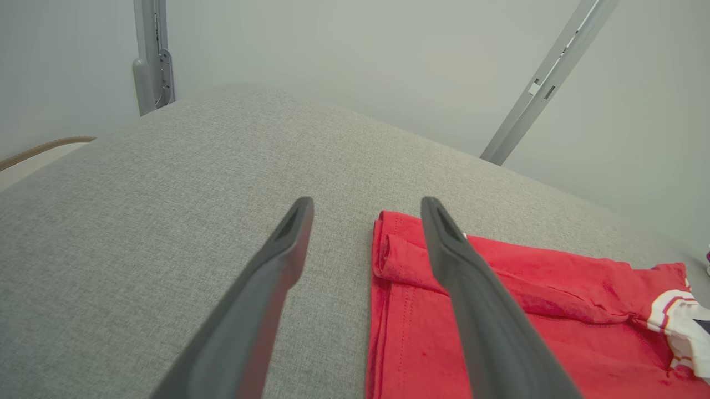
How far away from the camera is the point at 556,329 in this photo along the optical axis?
219mm

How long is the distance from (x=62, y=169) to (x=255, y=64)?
619 mm

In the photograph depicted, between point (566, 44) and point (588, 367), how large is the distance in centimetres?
71.3

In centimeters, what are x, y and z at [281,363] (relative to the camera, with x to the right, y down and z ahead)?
(-4.5, 10.5, 16.1)

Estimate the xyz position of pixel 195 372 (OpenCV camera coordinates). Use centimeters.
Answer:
(-3.1, 3.5, 5.0)

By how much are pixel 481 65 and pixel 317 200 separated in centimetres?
62.1

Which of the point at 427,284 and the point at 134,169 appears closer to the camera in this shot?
the point at 427,284

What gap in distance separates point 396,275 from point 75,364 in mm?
194

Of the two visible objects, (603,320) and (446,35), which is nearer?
(603,320)

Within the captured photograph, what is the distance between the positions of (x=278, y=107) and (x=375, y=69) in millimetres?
397

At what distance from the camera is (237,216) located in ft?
0.736

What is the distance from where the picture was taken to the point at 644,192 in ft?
2.486

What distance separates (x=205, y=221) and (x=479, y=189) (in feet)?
1.078

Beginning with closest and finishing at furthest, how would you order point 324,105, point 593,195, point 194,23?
point 324,105
point 194,23
point 593,195

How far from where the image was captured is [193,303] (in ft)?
0.556

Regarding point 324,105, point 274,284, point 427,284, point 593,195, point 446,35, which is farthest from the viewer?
point 593,195

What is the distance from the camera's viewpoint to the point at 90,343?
142 millimetres

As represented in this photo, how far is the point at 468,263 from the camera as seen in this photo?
0.074m

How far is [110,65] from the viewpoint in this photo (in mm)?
586

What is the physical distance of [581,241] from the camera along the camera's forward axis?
342 millimetres

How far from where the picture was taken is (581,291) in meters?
0.241

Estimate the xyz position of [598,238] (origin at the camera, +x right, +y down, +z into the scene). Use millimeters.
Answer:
(340, 67, 366)

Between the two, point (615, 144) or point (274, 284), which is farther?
point (615, 144)
